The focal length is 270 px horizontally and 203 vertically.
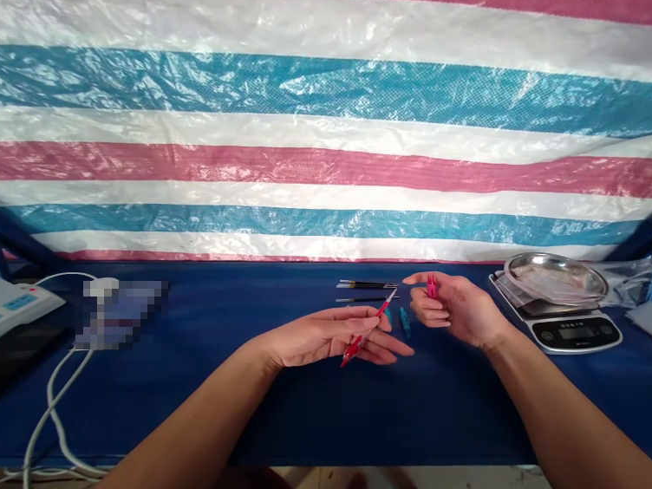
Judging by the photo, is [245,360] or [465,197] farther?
[465,197]

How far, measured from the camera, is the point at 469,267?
527 mm

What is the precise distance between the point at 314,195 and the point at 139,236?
0.368 meters

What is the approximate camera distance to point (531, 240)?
0.456m

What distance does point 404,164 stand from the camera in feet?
1.374

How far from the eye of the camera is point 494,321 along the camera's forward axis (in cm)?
27.6

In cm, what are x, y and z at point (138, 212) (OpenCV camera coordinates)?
(-33.4, -7.2, 57.1)

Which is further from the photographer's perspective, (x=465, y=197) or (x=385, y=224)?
(x=385, y=224)

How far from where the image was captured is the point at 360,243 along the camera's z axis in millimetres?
542

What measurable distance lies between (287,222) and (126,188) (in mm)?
268

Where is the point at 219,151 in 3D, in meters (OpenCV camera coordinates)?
(-0.159, -0.188, 0.477)

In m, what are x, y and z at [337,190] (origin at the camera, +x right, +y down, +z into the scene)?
(0.023, -0.122, 0.488)

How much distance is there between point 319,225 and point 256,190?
0.437ft

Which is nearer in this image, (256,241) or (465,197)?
(465,197)

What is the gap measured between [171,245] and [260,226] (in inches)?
7.76

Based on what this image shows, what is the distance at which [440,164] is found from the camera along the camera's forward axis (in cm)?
39.8

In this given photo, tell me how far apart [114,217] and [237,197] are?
0.773 ft

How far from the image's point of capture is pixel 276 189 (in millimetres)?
509

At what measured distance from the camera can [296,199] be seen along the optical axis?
1.680 feet

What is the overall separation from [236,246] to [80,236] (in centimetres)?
29.2

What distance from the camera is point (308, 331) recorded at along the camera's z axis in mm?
300
